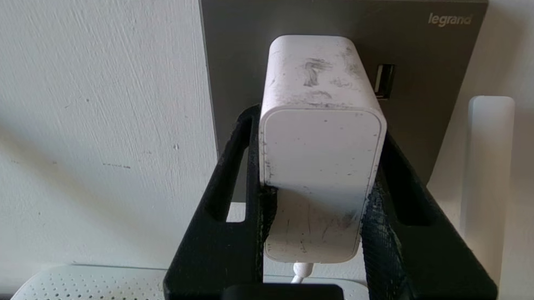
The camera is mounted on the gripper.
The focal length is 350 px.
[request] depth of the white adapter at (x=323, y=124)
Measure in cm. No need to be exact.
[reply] 9 cm.
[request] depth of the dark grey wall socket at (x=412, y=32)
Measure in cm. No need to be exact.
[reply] 11 cm.
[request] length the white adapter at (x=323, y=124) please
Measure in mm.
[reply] 74 mm.
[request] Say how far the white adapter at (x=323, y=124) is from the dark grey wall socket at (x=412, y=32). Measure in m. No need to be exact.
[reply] 0.05 m.
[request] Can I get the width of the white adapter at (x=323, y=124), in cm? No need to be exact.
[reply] 3 cm.
